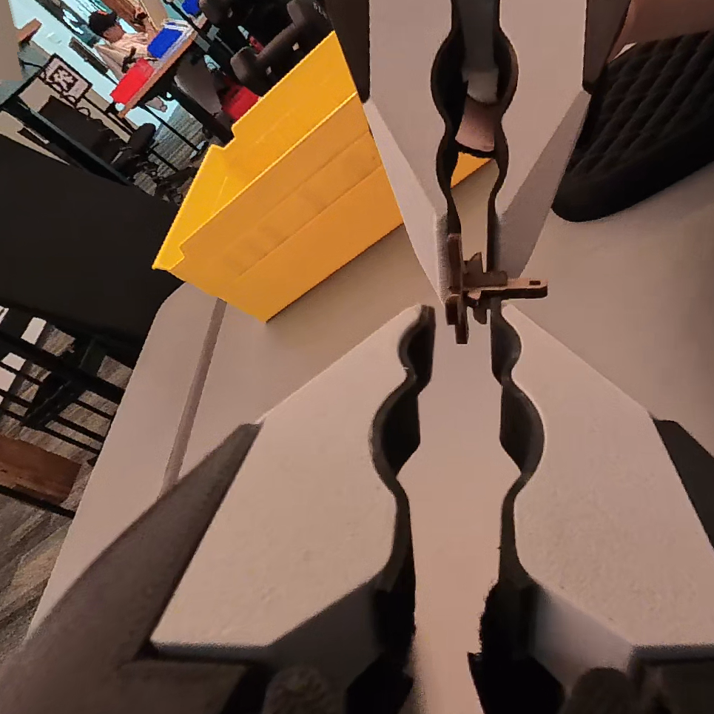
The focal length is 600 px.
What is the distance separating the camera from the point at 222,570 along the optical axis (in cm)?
7.6

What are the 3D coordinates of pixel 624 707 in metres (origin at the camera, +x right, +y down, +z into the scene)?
(0.026, 0.034, 0.054)

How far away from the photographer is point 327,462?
0.296ft

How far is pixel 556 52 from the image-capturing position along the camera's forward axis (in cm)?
15.9

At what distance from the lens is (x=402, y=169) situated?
0.551ft

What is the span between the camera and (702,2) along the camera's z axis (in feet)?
0.857

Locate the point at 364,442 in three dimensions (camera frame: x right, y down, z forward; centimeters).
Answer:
(0.2, 1.3, 9.3)

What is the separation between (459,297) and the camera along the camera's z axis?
14.8 centimetres

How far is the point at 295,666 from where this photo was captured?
0.066 metres

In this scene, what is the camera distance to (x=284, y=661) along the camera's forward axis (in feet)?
0.216

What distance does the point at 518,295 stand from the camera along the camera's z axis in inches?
5.89
